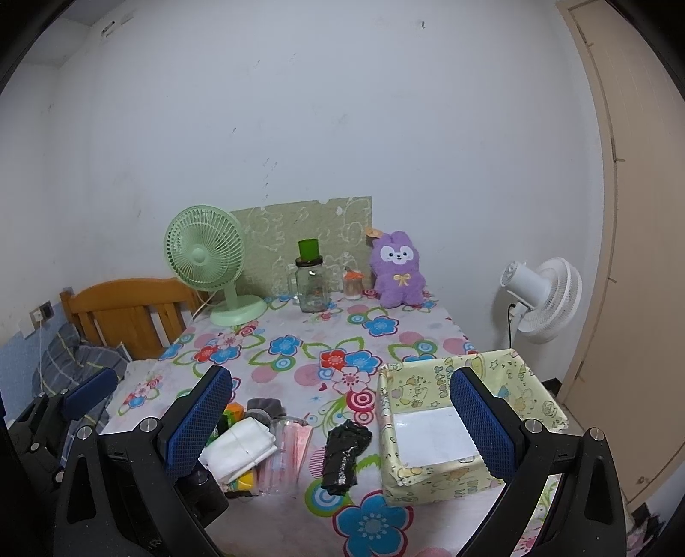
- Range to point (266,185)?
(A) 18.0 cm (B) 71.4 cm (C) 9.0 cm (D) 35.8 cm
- B
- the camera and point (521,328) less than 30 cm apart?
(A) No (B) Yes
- A
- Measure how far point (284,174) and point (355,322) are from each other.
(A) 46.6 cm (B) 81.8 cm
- A
